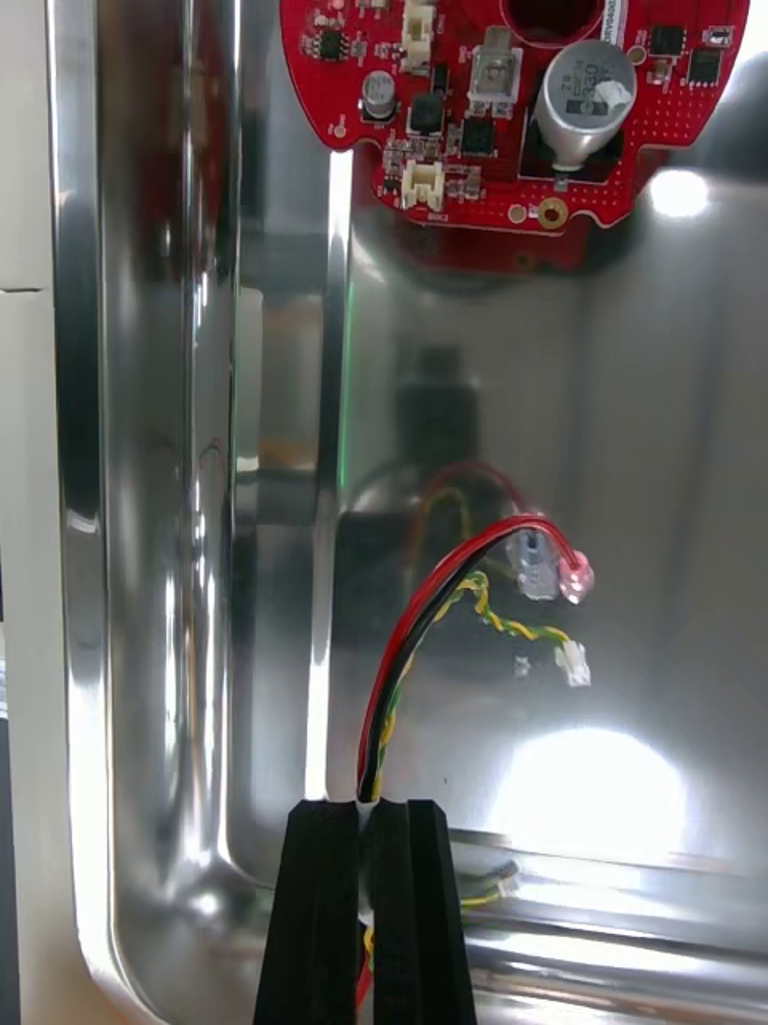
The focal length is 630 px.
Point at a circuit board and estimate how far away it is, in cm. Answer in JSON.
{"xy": [452, 112], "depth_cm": 12.8}
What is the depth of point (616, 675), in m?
0.161
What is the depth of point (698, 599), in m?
0.156
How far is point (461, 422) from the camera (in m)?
0.155
